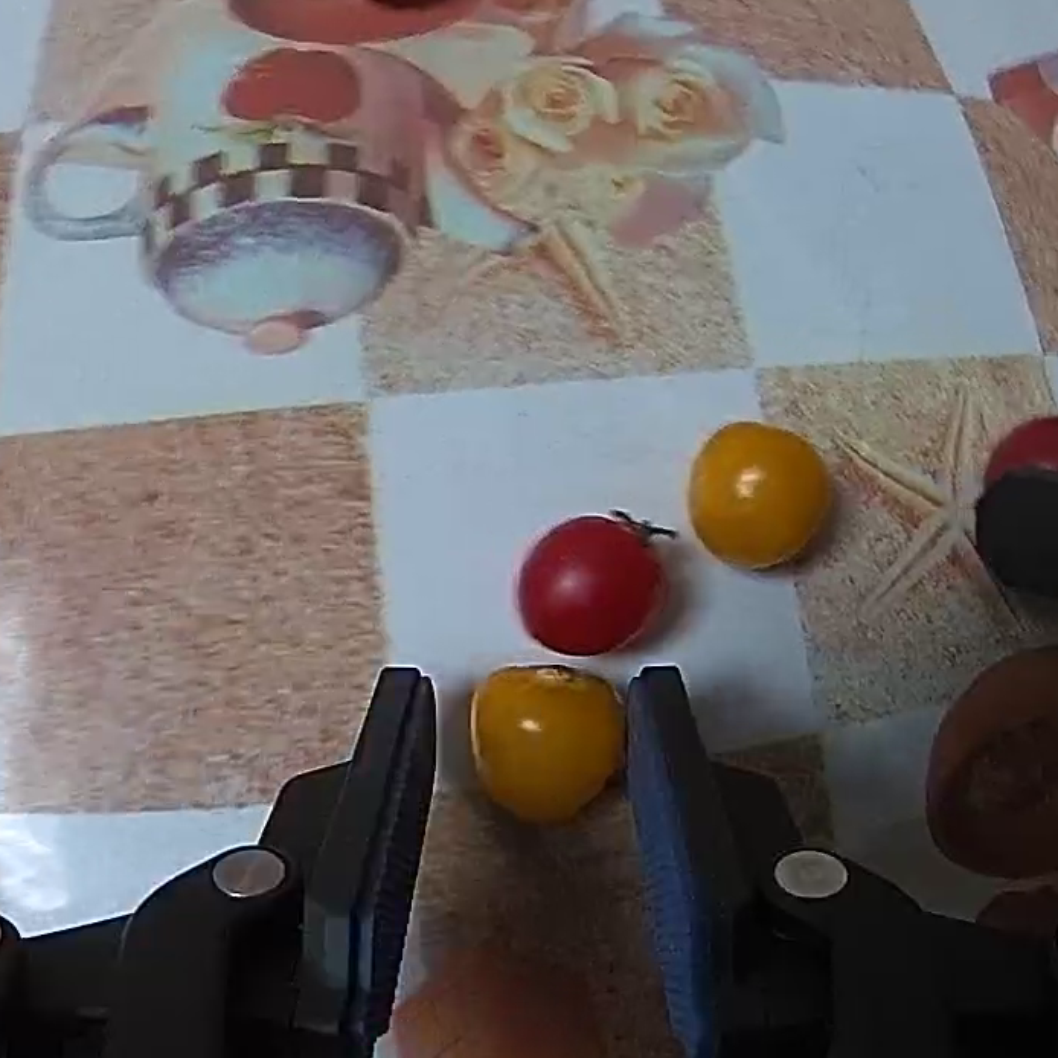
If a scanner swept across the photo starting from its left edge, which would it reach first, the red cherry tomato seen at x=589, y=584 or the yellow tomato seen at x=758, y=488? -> the red cherry tomato
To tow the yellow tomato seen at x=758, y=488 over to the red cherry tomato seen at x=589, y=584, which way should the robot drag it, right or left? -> left
